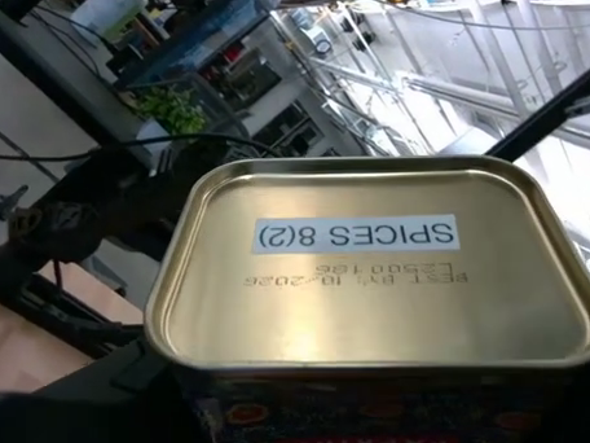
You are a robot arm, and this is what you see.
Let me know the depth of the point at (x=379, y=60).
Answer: 198.1in.
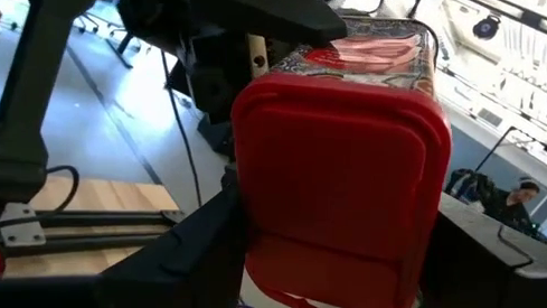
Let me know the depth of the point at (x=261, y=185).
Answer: 3.5in.
